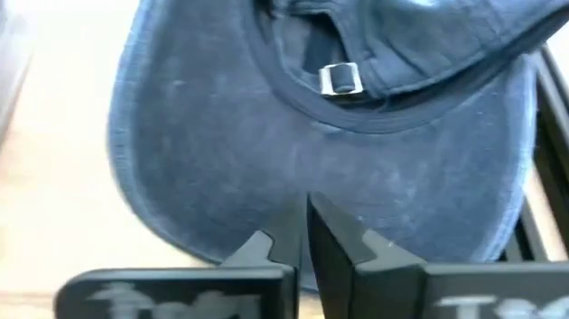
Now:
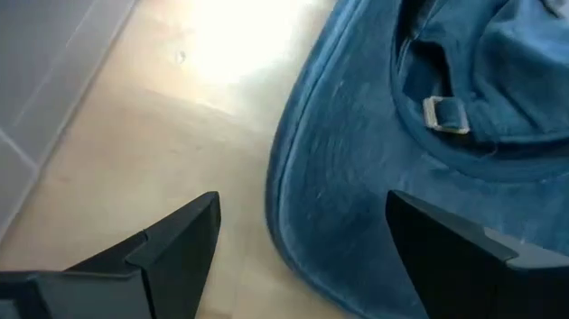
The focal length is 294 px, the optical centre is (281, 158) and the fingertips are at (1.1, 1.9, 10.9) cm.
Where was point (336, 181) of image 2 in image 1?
[214, 168]
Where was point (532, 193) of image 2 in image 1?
[424, 134]
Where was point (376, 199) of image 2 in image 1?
[268, 175]
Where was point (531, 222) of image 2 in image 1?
[422, 162]
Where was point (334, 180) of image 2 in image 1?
[211, 168]
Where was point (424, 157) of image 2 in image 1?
[315, 125]
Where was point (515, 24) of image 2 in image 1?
out of view
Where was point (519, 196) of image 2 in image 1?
[412, 140]
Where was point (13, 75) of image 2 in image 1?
out of view
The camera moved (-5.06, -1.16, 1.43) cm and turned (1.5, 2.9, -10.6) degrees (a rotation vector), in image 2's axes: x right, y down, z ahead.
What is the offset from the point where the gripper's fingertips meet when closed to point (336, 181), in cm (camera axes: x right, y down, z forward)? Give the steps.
Match in image 1: (214, 168)
Lens distortion: small
Corrected for the turn = (214, 168) rotated by (-1.5, -2.9, 10.6) degrees = (197, 162)
Shift in x = 197 - 336 = -139 px
Pixels from centre = 197 - 281 = -84 px
Depth = (focal length × move right - pixels from centre × move ahead) / shift = (294 × (-5.06) - (-84) × 1.43) / (-139) = (-1487.64 - (-120.12)) / (-139) = -1367.52 / (-139) = 9.8 cm
Right of the camera = (x - centre x) × depth / focal length = (336 - 281) × 9.8 / 294 = 1.8 cm
Down from the camera = (y - centre y) × depth / focal length = (181 - 158) × 9.8 / 294 = 0.8 cm
From the fingertips = (right, down, depth) - fingertips = (1.8, 0.8, 9.8) - (1.1, 1.9, 10.9) = (0.7, -1.1, -1.1) cm
Would closing now pinch that exact spot? maybe
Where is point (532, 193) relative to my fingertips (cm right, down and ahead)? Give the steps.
Match in image 1: (424, 134)
Lens distortion: small
Corrected for the turn = (424, 134) rotated by (-1.5, -2.9, 10.6) degrees = (407, 167)
Shift in x = 407 - 532 = -125 px
Pixels from centre = 407 - 281 = 126 px
Depth = (focal length × move right - pixels from centre × move ahead) / shift = (294 × (-5.06) - 126 × 1.43) / (-125) = (-1487.64 - 180.18) / (-125) = -1667.82 / (-125) = 13.3 cm
Right of the camera ≈ 11.5 cm
Down from the camera ≈ 1.6 cm
From the fingertips = (right, down, depth) - fingertips = (11.5, 1.6, 13.3) - (1.1, 1.9, 10.9) = (10.4, -0.3, 2.4) cm
Would closing now pinch that exact spot? no
